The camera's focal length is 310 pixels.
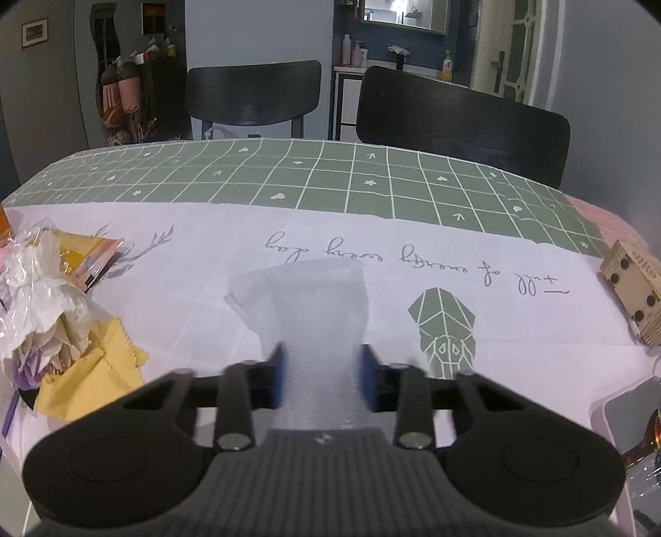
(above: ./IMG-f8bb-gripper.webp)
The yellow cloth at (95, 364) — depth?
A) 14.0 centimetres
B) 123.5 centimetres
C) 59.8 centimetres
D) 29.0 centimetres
A) 14.0 centimetres
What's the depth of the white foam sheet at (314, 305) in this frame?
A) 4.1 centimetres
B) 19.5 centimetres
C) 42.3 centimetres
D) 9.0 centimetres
B) 19.5 centimetres
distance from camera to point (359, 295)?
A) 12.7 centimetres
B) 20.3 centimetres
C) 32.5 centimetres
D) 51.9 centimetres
B) 20.3 centimetres
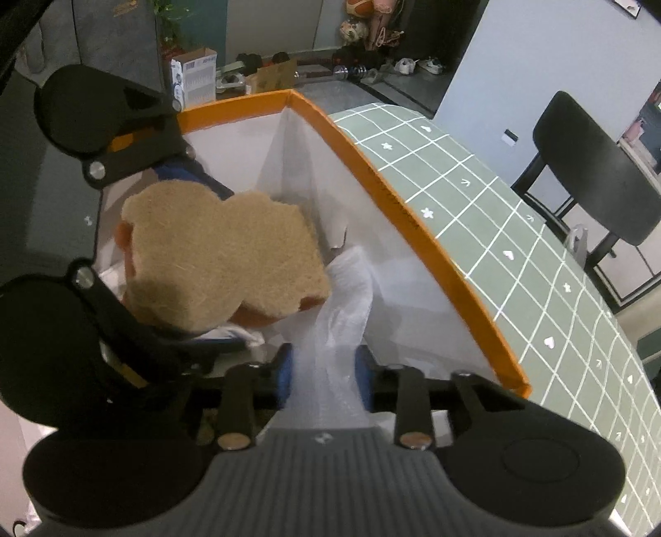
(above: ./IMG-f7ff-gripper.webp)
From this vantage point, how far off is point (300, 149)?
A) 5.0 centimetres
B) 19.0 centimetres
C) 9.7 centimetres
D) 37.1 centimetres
B) 19.0 centimetres
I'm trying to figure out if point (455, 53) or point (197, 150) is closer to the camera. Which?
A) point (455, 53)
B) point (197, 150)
B) point (197, 150)
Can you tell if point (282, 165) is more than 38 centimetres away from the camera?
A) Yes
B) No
B) No
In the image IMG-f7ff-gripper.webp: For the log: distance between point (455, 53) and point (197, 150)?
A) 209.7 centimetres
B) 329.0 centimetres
B) 329.0 centimetres
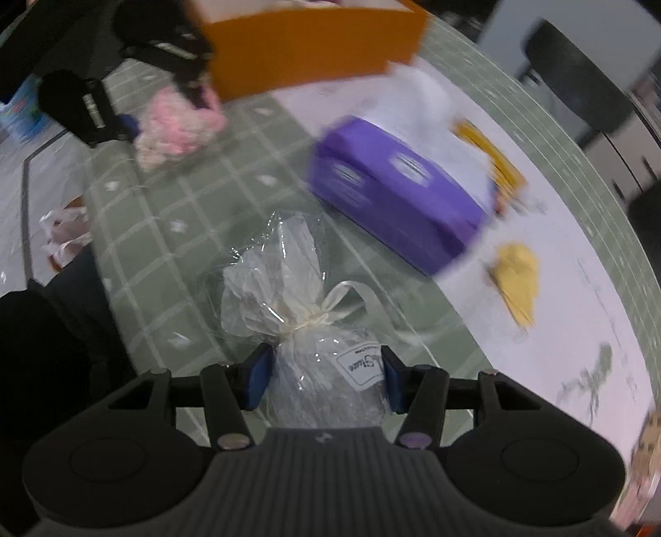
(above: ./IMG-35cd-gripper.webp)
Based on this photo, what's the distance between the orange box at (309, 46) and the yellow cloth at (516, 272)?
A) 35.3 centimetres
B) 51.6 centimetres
A) 35.3 centimetres
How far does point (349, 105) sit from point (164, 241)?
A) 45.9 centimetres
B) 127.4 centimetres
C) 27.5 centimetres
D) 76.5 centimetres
C) 27.5 centimetres
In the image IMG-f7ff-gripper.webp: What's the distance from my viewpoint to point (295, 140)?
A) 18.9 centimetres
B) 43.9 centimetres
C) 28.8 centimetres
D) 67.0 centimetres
A) 18.9 centimetres
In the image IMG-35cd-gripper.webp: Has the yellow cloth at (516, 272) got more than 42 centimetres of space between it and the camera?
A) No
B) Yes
A) No
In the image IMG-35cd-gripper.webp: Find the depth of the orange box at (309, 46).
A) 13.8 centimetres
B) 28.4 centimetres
B) 28.4 centimetres
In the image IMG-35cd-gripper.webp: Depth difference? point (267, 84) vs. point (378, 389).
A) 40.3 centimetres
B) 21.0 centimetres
B) 21.0 centimetres
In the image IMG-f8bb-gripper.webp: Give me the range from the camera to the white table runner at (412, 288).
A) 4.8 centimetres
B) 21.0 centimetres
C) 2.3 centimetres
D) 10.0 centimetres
B) 21.0 centimetres
